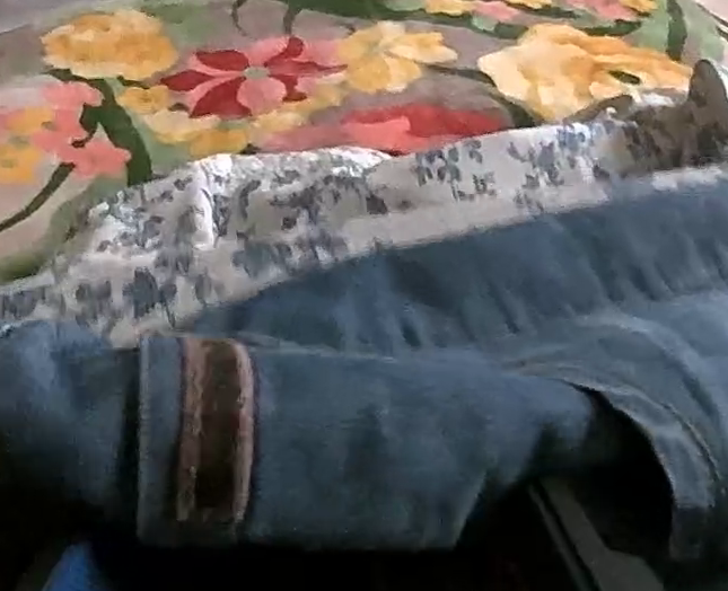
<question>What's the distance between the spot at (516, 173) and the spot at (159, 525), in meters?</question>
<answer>0.576 m</answer>
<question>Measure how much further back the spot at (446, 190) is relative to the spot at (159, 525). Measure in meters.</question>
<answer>0.521 m</answer>
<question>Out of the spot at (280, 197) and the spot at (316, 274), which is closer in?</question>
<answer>the spot at (316, 274)</answer>
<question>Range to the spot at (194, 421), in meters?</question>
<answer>0.100 m</answer>
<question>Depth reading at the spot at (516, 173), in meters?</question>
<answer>0.626 m</answer>
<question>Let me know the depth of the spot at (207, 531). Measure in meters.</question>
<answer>0.097 m</answer>
